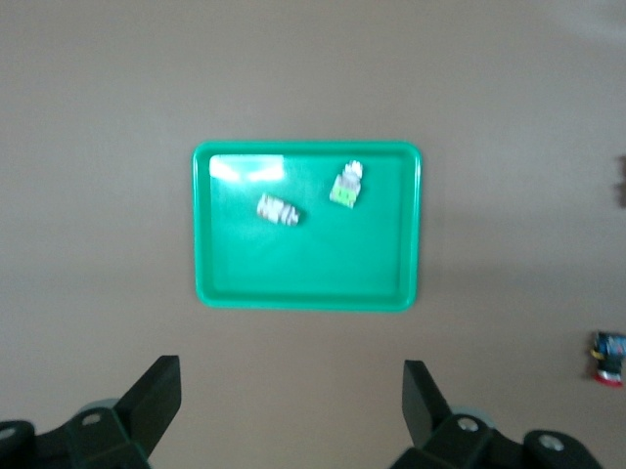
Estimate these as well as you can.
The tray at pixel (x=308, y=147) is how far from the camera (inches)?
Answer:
about 21.8 in
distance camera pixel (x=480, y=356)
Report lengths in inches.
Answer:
about 23.8 in
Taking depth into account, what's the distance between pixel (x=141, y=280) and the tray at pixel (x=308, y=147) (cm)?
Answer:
about 34.6 cm
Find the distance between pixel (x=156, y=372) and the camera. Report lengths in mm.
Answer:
about 133 mm
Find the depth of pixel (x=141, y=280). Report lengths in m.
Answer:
about 0.616 m
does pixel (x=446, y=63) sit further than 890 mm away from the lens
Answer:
no
